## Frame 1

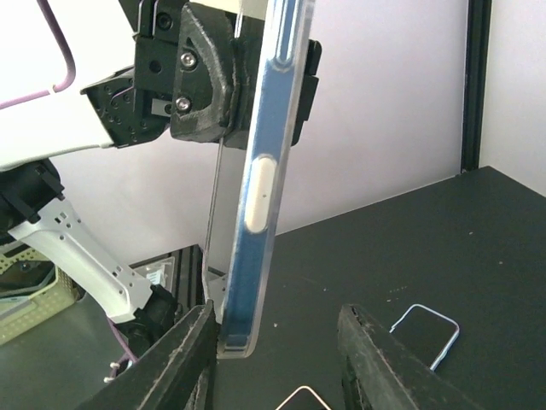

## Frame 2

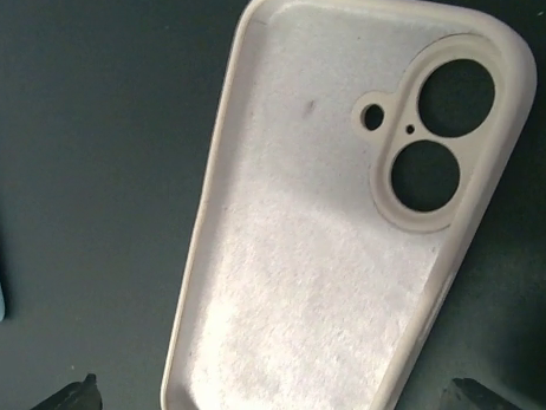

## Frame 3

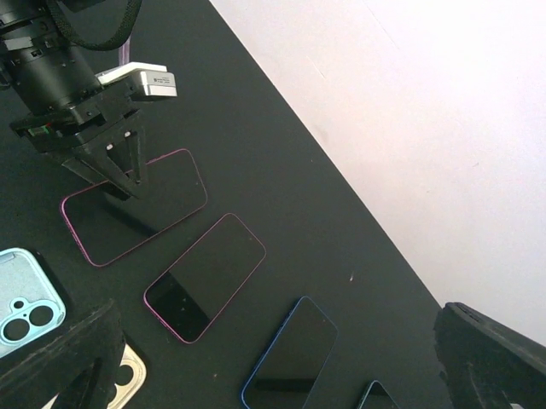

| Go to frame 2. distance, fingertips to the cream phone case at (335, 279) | 4.1 centimetres. |
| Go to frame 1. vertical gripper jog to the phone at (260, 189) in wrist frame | Up by 4.0 centimetres. |
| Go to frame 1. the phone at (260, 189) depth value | 8.2 centimetres. |
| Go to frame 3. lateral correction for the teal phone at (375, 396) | Right by 13.0 centimetres. |
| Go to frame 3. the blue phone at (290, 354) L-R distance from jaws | Right by 1.7 centimetres. |
